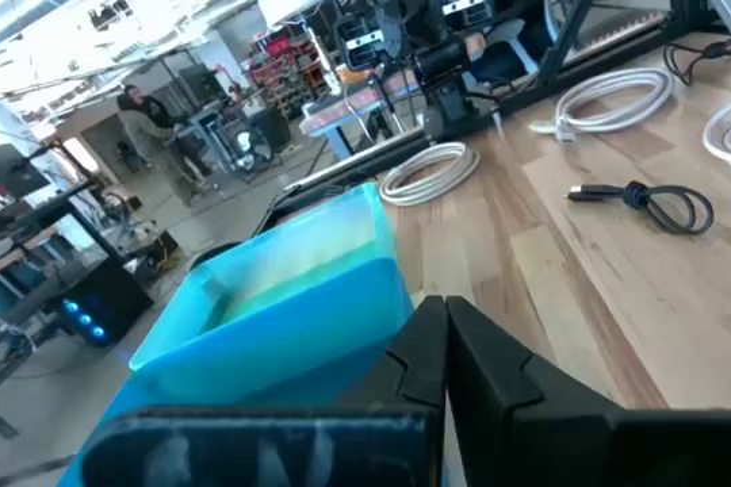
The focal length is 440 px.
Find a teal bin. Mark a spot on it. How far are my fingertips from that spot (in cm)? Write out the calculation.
Where the fingertips would meet: pixel (451, 324), depth ≈ 11.0 cm
Teal bin: pixel (286, 313), depth ≈ 36.2 cm
Forward = object depth - fingertip depth = 36.2 - 11.0 = 25.2 cm
Right of the fingertips ≈ -11.3 cm
Down from the fingertips ≈ 3.5 cm
Straight-line distance = sqrt(forward^2 + right^2 + down^2) = sqrt(25.2^2 + (-11.3)^2 + 3.5^2) = 27.8 cm
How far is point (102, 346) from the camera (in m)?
3.08
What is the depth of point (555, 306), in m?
0.32
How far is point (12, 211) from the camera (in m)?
3.14
